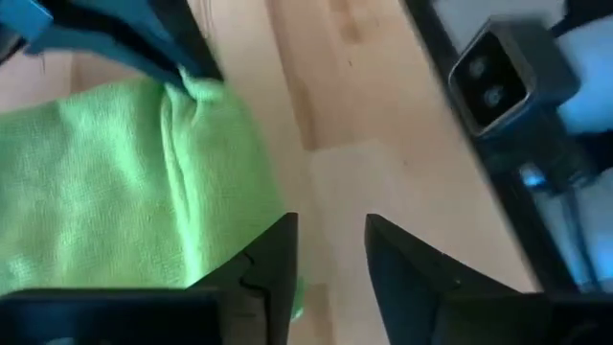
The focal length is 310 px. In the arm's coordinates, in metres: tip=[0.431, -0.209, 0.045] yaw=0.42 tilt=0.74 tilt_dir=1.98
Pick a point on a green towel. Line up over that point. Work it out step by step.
Green towel: pixel (139, 195)
Going straight down, the gripper lands at: (328, 253)
Error right in the picture ~ -0.099 m
Error up in the picture ~ 0.028 m
Picture right, in the arm's axes = (cos(yaw), sin(yaw)) = (cos(0.42), sin(0.42)) = (0.913, 0.408)
Picture up, in the arm's axes = (-sin(yaw), cos(yaw)) = (-0.408, 0.913)
Move = error right * picture right + error up * picture up = -0.099 * (0.913, 0.408) + 0.028 * (-0.408, 0.913) = (-0.102, -0.015) m
Target = tip + move = (0.431, -0.209) + (-0.102, -0.015) = (0.329, -0.224) m
Distance to move = sqrt((-0.102)**2 + (-0.015)**2) = 0.103 m
Lined up already (within 0.02 m)? 0.103 >= 0.02, so no
